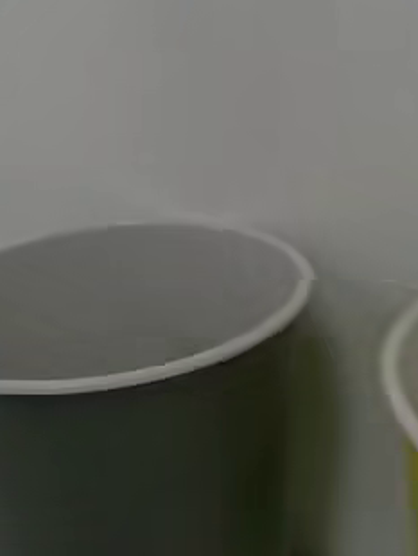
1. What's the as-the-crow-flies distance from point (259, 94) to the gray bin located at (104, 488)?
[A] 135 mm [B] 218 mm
[B]
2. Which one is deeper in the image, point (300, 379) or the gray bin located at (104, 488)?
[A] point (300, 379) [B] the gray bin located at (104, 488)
[A]
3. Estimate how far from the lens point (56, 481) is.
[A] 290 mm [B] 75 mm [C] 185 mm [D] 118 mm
[A]
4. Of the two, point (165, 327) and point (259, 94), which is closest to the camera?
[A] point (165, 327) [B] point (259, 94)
[B]
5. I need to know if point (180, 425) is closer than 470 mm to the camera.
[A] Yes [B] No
[A]
